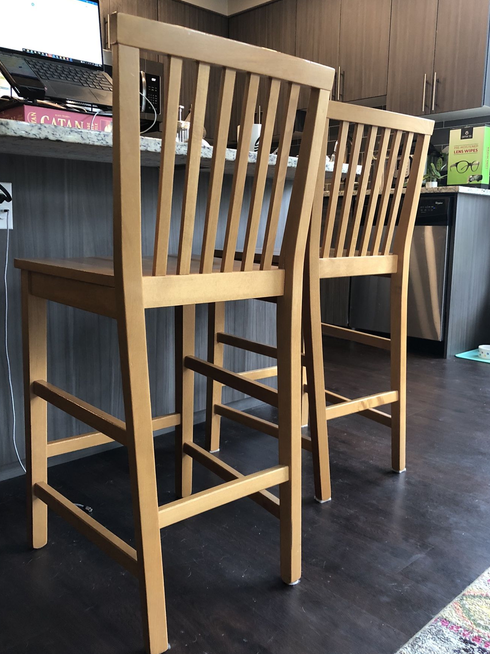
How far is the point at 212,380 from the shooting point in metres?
1.70

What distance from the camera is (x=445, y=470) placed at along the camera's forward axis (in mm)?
1622

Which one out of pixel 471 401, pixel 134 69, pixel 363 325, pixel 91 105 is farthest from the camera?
pixel 363 325

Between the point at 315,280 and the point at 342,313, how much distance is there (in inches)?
89.8

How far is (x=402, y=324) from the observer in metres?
1.53

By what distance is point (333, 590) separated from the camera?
3.55ft

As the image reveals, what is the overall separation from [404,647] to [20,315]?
119 cm

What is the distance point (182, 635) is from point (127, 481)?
24.3 inches

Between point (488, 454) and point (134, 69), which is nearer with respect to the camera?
point (134, 69)

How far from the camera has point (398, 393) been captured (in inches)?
61.1

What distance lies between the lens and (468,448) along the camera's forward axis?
1.79 metres

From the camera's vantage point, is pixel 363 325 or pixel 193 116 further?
pixel 363 325

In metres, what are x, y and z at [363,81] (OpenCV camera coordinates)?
(0.82, -1.68, 3.73)

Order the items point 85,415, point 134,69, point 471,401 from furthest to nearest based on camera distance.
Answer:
1. point 471,401
2. point 85,415
3. point 134,69

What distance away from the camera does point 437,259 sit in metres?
3.01

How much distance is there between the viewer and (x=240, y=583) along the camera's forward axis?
43.4 inches

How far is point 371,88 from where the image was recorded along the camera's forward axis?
145 inches

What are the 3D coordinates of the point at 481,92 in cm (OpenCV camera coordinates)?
(136, -135, 312)

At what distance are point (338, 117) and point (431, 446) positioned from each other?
1108 mm

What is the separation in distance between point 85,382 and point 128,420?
2.76ft

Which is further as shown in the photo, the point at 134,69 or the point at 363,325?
the point at 363,325

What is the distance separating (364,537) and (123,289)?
0.84m

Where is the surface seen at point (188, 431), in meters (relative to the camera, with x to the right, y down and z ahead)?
(-0.14, 0.27, 1.42)
